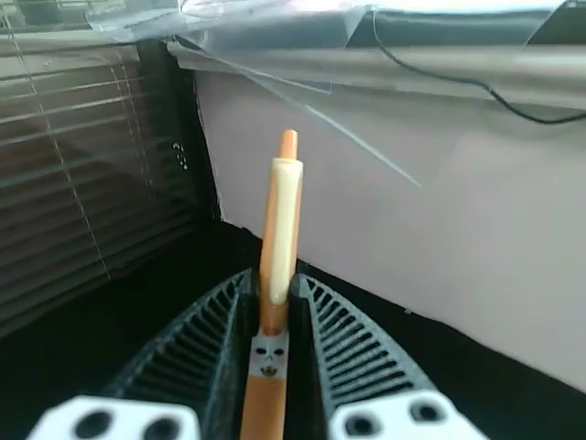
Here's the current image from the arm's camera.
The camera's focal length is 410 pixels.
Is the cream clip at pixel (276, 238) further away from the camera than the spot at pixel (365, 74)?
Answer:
No
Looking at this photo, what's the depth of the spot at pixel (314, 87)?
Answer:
Approx. 37.3 cm
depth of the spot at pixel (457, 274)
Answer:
Approx. 38.2 cm
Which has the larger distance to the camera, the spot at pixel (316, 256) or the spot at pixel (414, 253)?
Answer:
The spot at pixel (316, 256)
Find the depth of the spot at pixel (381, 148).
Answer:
Approx. 37.6 cm
